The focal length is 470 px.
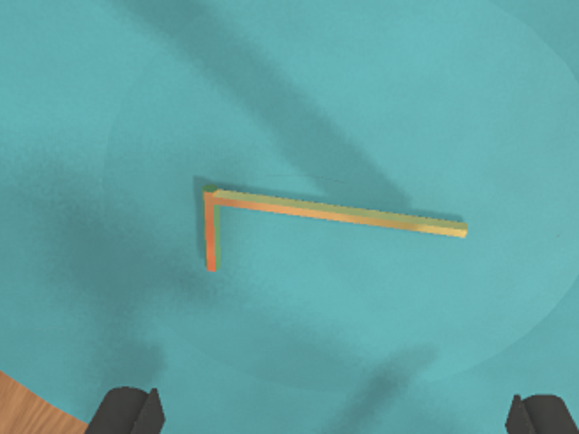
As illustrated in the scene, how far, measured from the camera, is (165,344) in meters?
0.17

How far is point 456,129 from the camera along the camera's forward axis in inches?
4.68

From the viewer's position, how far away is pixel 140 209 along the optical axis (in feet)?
0.47

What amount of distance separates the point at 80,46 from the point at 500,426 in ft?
0.62

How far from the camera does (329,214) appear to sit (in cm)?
13.1

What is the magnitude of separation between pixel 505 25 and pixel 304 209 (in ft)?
0.21

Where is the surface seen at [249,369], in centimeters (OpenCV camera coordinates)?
(-1.5, 6.0, 17.9)

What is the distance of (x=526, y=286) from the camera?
14.4cm

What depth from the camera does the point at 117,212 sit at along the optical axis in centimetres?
14.3

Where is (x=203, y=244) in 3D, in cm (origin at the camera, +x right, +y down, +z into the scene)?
(-2.6, 0.9, 14.7)

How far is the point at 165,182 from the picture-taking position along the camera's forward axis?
136 mm

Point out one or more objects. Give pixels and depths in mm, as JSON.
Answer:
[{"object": "hex key", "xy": [306, 209], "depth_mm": 131}, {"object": "plate", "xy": [357, 67], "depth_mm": 114}]

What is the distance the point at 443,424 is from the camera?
0.590 feet
